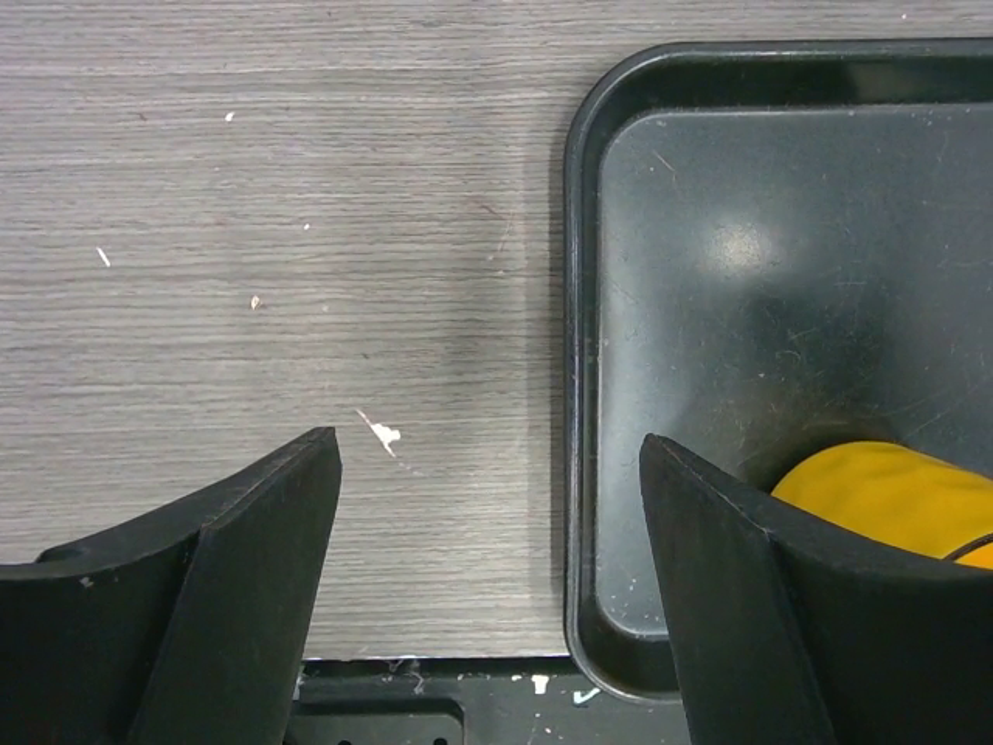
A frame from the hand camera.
Q1. How far are the tips of the gripper jaws from the black tray at [781, 202]?
A1. 15.3 centimeters

